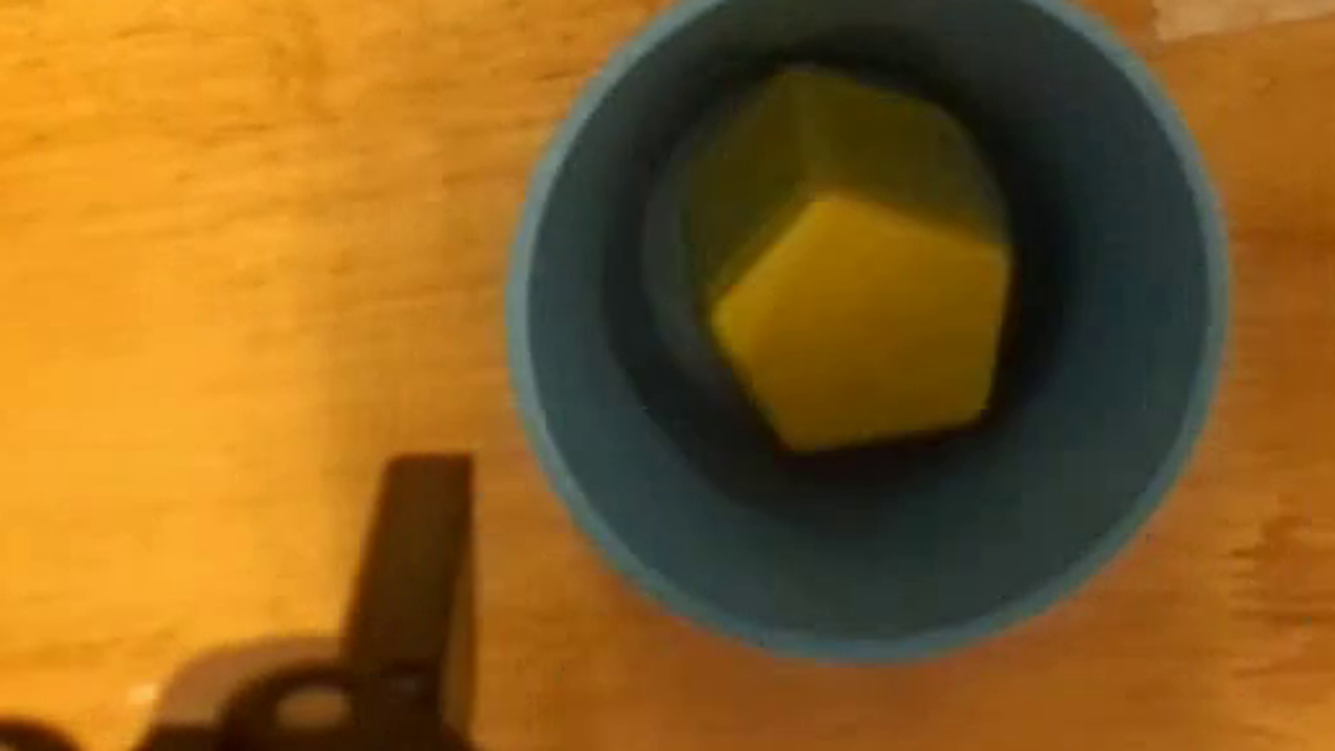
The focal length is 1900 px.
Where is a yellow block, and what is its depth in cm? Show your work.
Pixel: (844, 198)
Endpoints: (823, 71), (877, 438)
Apparent size = √((877 - 823)² + (438 - 71)²) = 371 px
Actual size ≈ 4.7 cm
Depth = focal length · actual size / apparent size = 1900 · 4.7 / 371 = 24.1 cm
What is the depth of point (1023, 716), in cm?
28.0
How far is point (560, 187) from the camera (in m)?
0.202
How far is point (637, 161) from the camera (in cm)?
24.2
